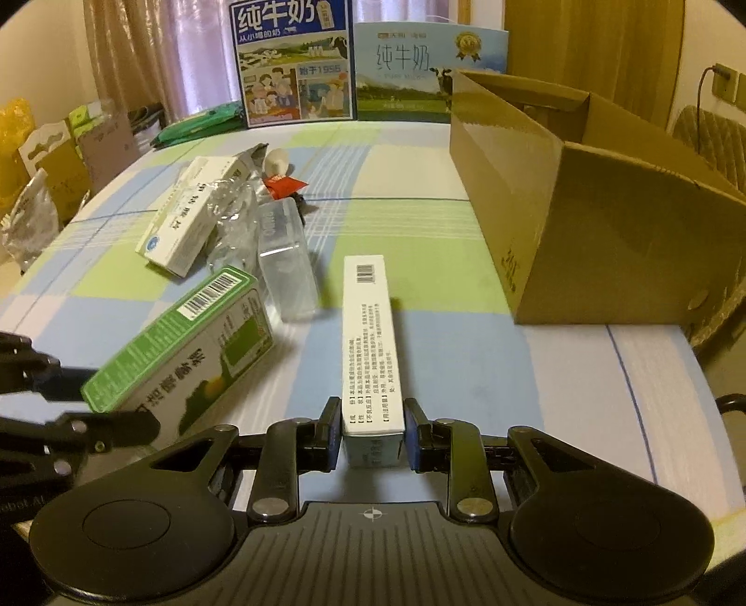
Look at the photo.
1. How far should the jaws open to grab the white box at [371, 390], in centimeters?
~2.4 cm
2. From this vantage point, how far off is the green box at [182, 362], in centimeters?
~16.0 cm
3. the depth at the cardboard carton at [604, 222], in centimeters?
~16.4 cm
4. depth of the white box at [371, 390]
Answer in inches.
~5.6 in
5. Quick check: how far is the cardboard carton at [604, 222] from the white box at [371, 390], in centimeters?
~16.2 cm
